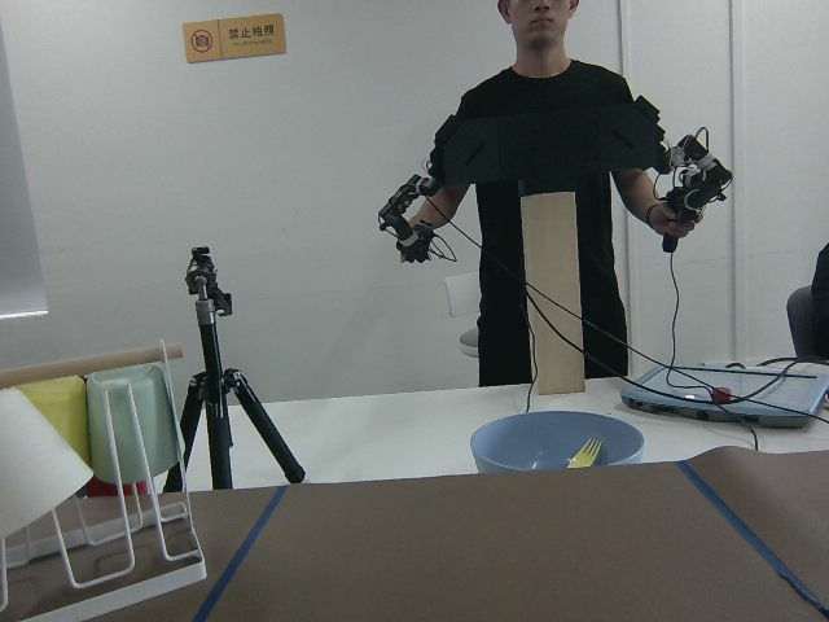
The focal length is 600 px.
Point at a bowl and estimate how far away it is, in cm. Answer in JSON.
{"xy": [531, 441], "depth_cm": 77.1}
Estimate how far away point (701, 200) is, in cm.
118.6
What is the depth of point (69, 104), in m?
2.332
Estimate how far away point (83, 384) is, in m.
0.473
